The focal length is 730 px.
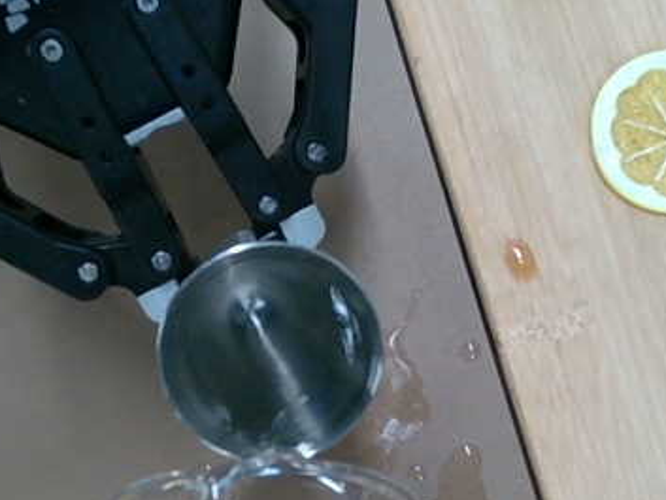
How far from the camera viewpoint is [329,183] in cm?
30.3

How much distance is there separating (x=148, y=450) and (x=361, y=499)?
0.15 m

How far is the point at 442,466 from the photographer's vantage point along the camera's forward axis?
28.3 centimetres

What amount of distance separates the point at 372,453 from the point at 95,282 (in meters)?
0.14

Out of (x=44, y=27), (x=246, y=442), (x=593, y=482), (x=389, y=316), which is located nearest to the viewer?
(x=246, y=442)

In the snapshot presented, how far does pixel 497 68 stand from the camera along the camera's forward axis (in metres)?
0.28

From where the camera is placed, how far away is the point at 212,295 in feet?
0.50

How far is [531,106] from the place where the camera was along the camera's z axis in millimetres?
276

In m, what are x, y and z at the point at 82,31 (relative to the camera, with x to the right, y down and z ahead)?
(-0.062, -0.053, 0.183)

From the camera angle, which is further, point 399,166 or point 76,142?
point 399,166

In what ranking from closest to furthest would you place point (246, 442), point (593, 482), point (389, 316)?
point (246, 442)
point (593, 482)
point (389, 316)

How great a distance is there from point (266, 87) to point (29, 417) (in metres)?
0.17

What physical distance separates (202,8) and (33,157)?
0.17 metres

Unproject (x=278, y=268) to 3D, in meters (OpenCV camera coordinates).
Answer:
(-0.011, 0.004, 0.153)

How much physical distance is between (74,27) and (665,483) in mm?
239

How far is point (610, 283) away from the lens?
26.5 centimetres

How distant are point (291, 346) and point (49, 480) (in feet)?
0.66

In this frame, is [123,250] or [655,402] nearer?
[123,250]

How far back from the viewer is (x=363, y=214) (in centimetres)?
29.9

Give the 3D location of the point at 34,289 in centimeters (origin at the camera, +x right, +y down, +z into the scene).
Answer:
(-12.9, 1.7, 31.5)

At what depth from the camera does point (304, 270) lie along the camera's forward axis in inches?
6.06

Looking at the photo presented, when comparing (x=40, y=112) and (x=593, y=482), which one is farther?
(x=593, y=482)

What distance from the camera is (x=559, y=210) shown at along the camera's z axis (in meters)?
0.27
